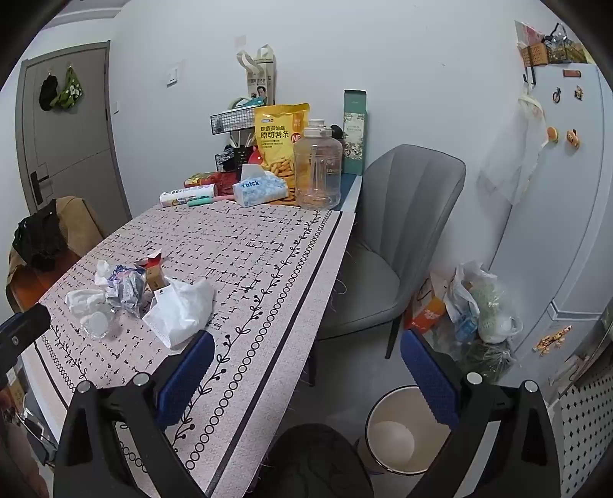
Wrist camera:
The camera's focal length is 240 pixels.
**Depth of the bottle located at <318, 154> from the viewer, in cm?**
~51.1 centimeters

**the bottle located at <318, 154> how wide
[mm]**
~114 millimeters

